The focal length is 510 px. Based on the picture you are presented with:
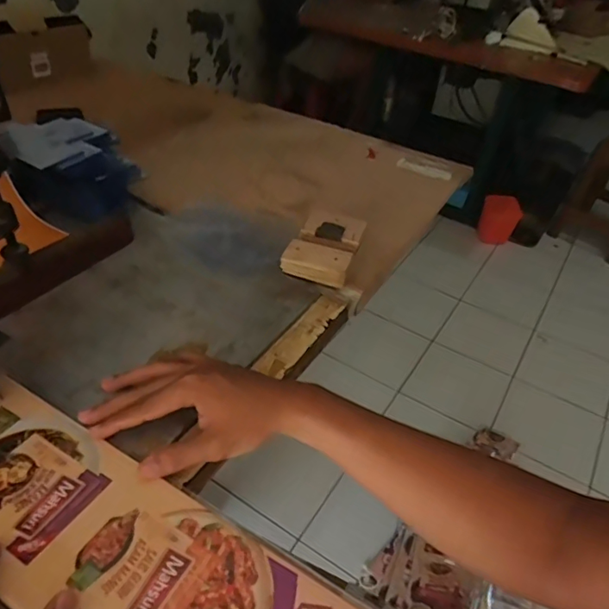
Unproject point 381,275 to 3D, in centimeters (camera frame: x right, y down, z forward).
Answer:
(10.3, -3.8, 68.4)

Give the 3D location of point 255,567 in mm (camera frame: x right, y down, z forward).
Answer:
(-35, 188, 368)

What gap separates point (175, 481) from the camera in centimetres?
42.4

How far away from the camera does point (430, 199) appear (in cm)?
91.2

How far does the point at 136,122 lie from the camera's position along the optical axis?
976mm

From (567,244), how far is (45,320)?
2.624 m

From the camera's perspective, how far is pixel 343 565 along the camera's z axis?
1.282m

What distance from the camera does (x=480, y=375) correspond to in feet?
6.104

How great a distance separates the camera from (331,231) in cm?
66.5

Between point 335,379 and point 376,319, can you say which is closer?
point 335,379

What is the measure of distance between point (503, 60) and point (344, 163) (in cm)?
180.7

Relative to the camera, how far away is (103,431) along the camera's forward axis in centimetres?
43.2

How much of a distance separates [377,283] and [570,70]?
7.059ft

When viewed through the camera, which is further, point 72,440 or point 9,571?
point 72,440

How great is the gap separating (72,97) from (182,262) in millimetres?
659

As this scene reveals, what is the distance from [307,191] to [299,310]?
11.35 inches

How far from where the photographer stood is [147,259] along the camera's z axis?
0.658m

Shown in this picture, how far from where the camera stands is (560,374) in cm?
186.6

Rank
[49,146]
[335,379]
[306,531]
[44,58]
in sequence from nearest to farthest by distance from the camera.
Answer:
[49,146]
[44,58]
[306,531]
[335,379]

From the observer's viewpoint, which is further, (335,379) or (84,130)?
(335,379)

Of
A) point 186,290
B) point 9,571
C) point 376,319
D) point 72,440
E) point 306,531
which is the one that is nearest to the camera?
point 9,571

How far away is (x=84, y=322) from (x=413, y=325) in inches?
66.95

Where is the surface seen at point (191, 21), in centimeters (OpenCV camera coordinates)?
(-53.2, -132.6, 241.2)
